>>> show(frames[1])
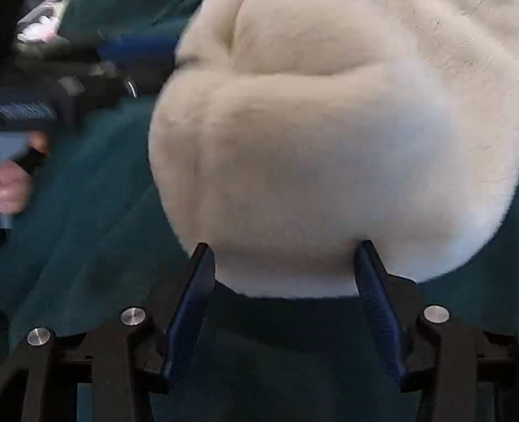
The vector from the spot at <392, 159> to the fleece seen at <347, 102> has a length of 2.4 centimeters.
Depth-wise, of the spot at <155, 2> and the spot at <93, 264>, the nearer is the spot at <93, 264>.
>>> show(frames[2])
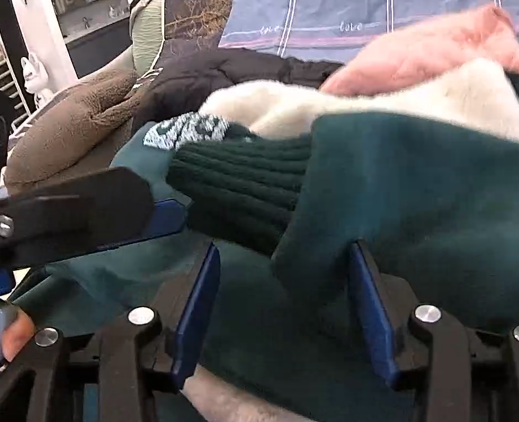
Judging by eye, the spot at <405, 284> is 9.2 centimeters from the camera.
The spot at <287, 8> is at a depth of 89.8 centimeters.
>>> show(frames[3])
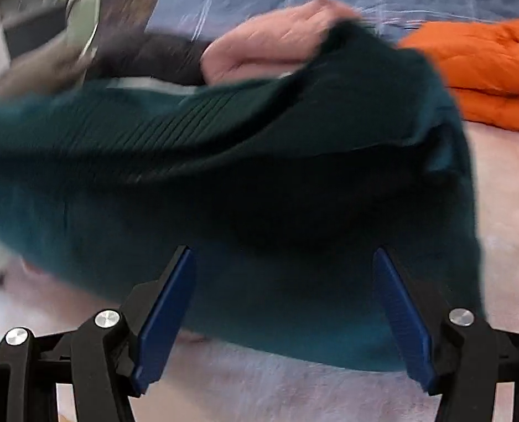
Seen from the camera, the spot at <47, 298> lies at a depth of 21.6 centimeters.
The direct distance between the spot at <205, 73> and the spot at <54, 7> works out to 314.9 centimeters.
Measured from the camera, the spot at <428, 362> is 6.5 centimeters away.
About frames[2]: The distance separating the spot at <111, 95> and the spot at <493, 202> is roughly 51.6 centimeters.
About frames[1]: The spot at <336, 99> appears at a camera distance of 9.9 centimeters.
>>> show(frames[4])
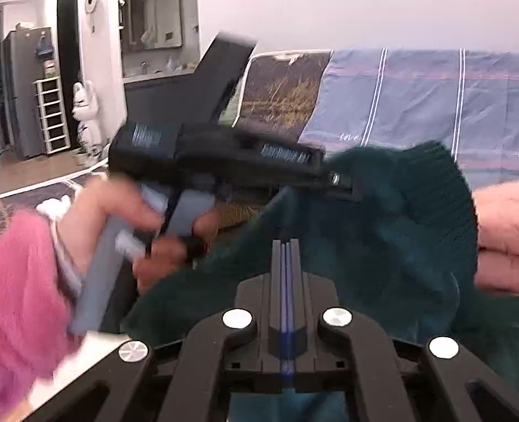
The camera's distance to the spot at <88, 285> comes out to 17.5 centimeters.
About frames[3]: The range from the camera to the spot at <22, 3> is 241.9 centimeters.
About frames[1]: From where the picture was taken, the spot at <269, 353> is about 14.0 centimeters away.
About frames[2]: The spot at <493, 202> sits 11.0 centimeters from the camera.
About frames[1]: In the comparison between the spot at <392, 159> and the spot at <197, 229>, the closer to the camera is the spot at <392, 159>.
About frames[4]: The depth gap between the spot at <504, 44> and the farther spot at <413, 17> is 17.6 centimeters.
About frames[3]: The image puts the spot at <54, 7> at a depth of 236.0 centimeters.
